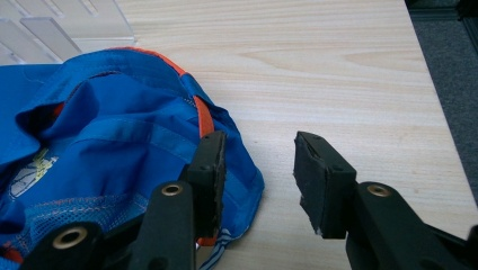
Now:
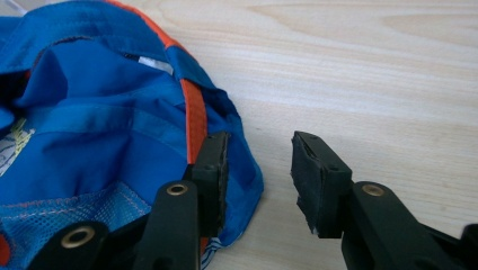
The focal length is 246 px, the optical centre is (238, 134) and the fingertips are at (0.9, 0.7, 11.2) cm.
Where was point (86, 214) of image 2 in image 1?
[108, 215]
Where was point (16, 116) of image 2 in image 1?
[41, 145]
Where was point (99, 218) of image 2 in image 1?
[118, 220]
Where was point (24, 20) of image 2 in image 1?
[63, 66]
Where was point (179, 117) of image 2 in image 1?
[190, 131]
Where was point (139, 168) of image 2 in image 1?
[154, 176]
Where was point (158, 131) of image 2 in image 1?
[171, 144]
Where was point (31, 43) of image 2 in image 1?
[67, 81]
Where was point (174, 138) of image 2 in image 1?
[185, 150]
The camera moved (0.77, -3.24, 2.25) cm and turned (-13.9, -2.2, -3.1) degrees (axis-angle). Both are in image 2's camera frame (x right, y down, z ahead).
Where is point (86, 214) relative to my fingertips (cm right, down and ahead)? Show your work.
In image 1: (108, 215)
Lens distortion: small
Corrected for the turn = (108, 215) rotated by (13.9, 2.2, 3.1) degrees = (123, 145)
Shift in y = 145 − 214 = -69 px
Pixels from centre = 145 − 134 = 11 px
Depth = (focal length × move down − pixels from centre × move ahead) ÷ shift = (246 × (-3.24) − 11 × 2.25) ÷ (-69) = (-797.04 − 24.75) ÷ (-69) = -821.79 ÷ (-69) = 11.9 cm
Right of the camera = (x − centre x) × depth ÷ focal length = (86 − 238) × 11.9 ÷ 246 = -7.4 cm
Down from the camera = (y − centre y) × depth ÷ focal length = (214 − 134) × 11.9 ÷ 246 = 3.9 cm
From the fingertips = (right, down, depth) − fingertips = (-7.4, 3.9, 11.9) − (0.9, 0.7, 11.2) = (-8.3, 3.2, 0.7) cm
Is that point where the fingertips would close? no
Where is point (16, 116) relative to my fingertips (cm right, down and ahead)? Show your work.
In image 1: (41, 145)
Lens distortion: small
Corrected for the turn = (41, 145) rotated by (13.9, 2.2, 3.1) degrees = (53, 75)
Shift in y = 75 − 116 = -41 px
Pixels from centre = 75 − 134 = -59 px
Depth = (focal length × move down − pixels from centre × move ahead) ÷ shift = (246 × (-3.24) − (-59) × 2.25) ÷ (-41) = (-797.04 − (-132.75)) ÷ (-41) = -664.29 ÷ (-41) = 16.2 cm
Right of the camera ≈ -14.8 cm
Down from the camera ≈ -1.2 cm
From the fingertips = (right, down, depth) − fingertips = (-14.8, -1.2, 16.2) − (0.9, 0.7, 11.2) = (-15.7, -1.9, 5.0) cm
Is that point where the fingertips would close? no
